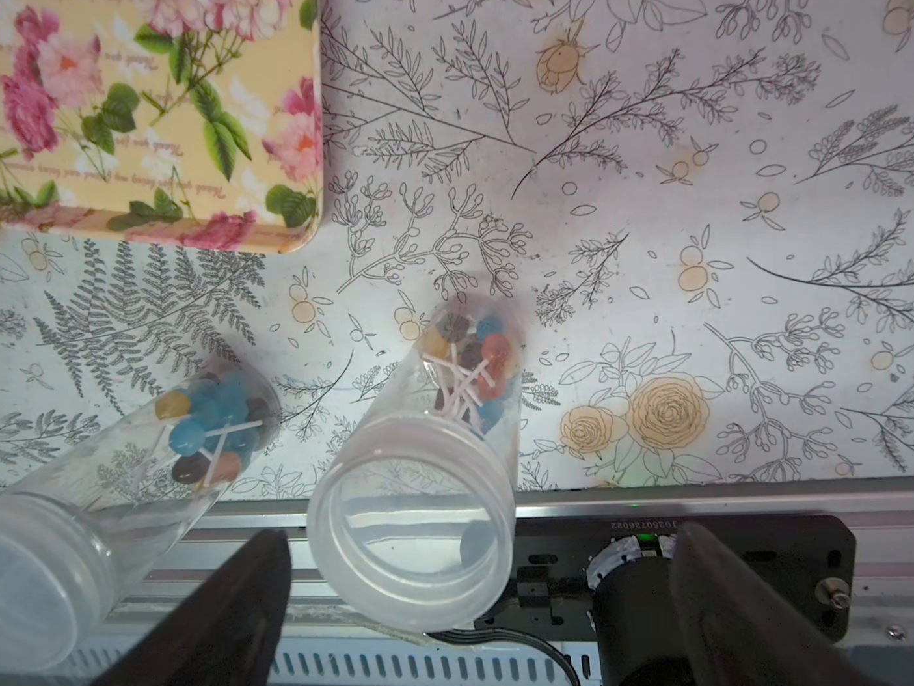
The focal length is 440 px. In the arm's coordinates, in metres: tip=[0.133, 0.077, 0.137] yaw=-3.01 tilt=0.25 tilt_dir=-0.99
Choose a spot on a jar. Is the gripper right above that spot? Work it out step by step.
Jar: pixel (434, 459)
Going straight down, the gripper lands at: (490, 486)
Offset right in the image ≈ -0.015 m
Offset up in the image ≈ 0.005 m
Image right, in the arm's axes = (cos(yaw), sin(yaw)) = (cos(-3.01), sin(-3.01)) = (-0.991, -0.131)
Image up, in the arm's axes = (-sin(yaw), cos(yaw)) = (0.131, -0.991)
Move = offset right · image right + offset up · image up = -0.015 · (-0.991, -0.131) + 0.005 · (0.131, -0.991) = (0.016, -0.003) m
Target = tip + move = (0.133, 0.077) + (0.016, -0.003) = (0.149, 0.074) m
Length of the move = √(0.016² + (-0.003)²) = 0.016 m
Lined up (within 0.02 m)? 0.016 < 0.02, so yes
